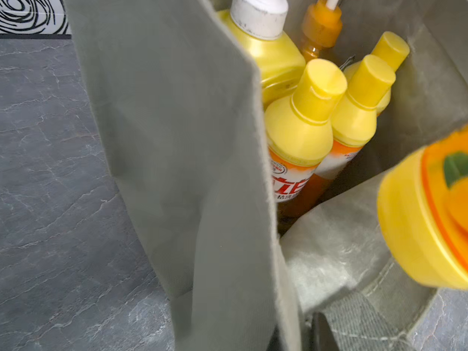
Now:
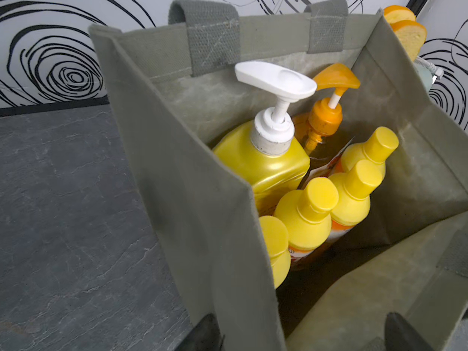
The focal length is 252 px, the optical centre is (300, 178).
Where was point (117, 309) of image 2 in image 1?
[63, 268]
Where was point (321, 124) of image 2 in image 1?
[317, 29]
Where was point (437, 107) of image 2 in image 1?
out of view
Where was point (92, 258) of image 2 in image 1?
[30, 209]
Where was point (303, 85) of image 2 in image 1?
out of view
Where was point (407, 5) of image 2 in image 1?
out of view
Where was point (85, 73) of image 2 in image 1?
out of view
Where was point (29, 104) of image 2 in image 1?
out of view
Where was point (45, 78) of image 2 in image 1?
out of view
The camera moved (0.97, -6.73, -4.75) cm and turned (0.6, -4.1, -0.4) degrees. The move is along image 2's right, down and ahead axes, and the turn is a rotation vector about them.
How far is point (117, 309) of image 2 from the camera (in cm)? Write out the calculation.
In image 1: (63, 268)
Lens distortion: small, but non-square pixels can throw off triangulation
Depth ~ 31.0 cm
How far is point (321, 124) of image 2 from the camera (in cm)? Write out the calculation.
In image 1: (317, 29)
Lens distortion: small, but non-square pixels can throw off triangulation
Depth ~ 27.3 cm
